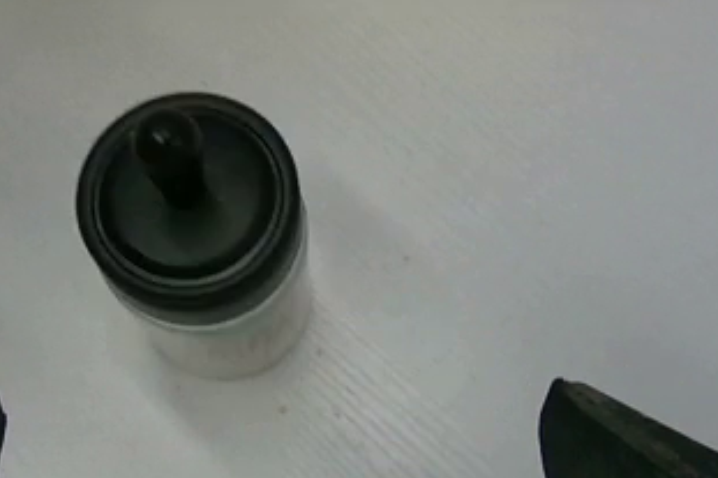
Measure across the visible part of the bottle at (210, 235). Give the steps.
Actual span ≈ 5.9 cm
Opposite edges: (93, 260), (305, 215)
Span in pixels = √((305 - 93)² + (260 - 215)²) = 217 px
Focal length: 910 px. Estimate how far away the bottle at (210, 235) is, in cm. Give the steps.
Depth = focal length · actual span / span in pixels = 910 · 5.9 / 217 = 24.7 cm
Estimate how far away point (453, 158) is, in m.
0.362
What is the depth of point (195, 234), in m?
0.239
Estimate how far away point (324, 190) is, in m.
0.360
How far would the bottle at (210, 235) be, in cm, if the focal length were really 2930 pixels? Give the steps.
Depth = focal length · actual span / span in pixels = 2930 · 5.9 / 217 = 79.7 cm
